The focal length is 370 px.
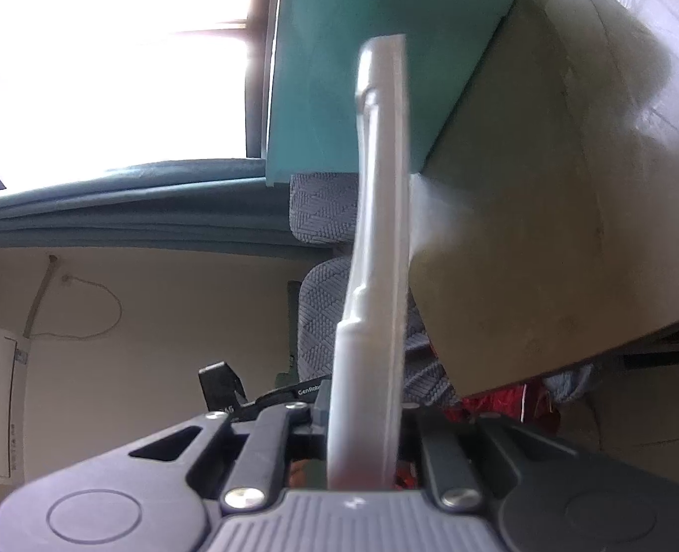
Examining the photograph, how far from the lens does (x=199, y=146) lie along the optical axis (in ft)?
3.912

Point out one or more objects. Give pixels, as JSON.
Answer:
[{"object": "flat white plastic lid", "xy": [377, 247]}]

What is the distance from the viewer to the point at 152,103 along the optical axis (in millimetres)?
997

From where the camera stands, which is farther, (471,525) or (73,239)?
(73,239)

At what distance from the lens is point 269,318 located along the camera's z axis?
1.665m

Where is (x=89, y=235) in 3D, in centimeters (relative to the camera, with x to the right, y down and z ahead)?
(-89.6, -16.3, 110.0)

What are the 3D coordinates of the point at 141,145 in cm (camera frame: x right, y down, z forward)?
(-72.6, -48.8, 115.7)

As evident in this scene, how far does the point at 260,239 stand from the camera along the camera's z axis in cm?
116.8

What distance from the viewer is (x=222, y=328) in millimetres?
1603

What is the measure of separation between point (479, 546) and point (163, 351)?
5.604 ft

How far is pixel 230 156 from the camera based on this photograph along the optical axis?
1222mm

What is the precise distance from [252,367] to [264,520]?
5.242 ft

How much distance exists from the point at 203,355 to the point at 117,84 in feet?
3.792

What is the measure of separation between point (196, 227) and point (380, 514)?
1199 millimetres

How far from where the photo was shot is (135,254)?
1.670 meters

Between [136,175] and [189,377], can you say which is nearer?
[136,175]

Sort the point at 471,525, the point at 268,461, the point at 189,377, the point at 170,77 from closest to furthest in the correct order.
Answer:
the point at 471,525
the point at 268,461
the point at 170,77
the point at 189,377

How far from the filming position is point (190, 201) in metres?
1.069
